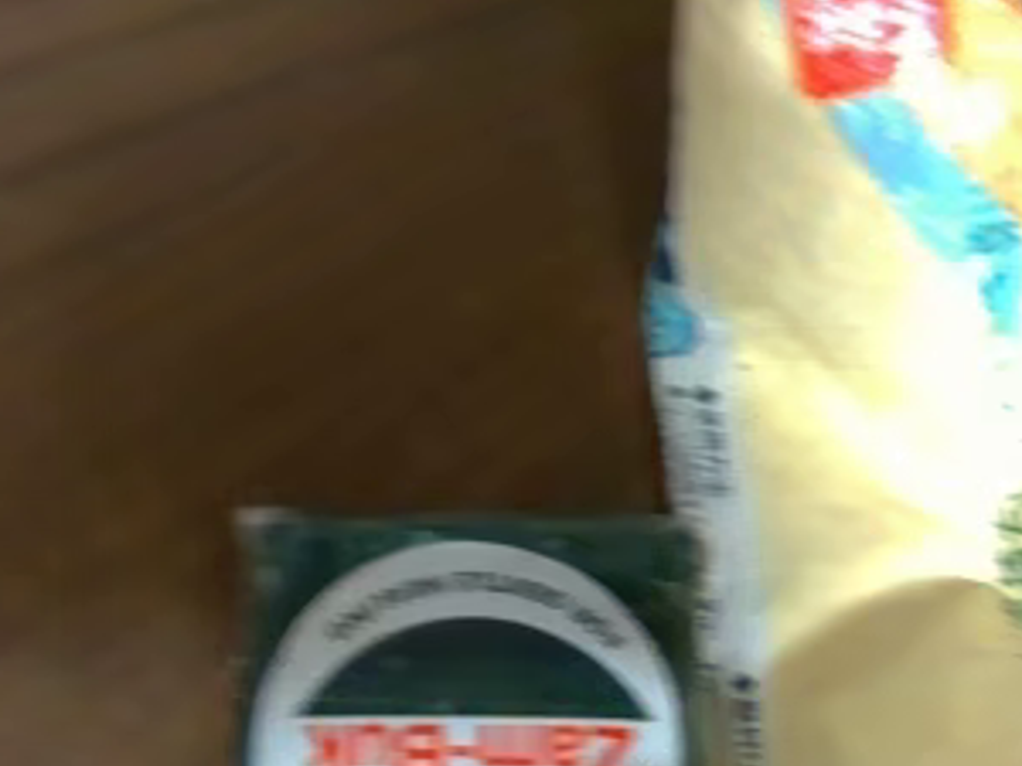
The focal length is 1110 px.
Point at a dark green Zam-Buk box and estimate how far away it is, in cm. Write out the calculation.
Position in the image: (468, 682)
Edge pixels: (238, 753), (691, 757)
Apparent size = sqrt((691 - 238)^2 + (757 - 753)^2) = 453 px
True size ≈ 6.0 cm
Distance = focal length * true size / apparent size = 1110 * 6.0 / 453 = 14.7 cm
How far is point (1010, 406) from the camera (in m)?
0.146
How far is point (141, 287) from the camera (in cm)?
17.5
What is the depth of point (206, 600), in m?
0.171
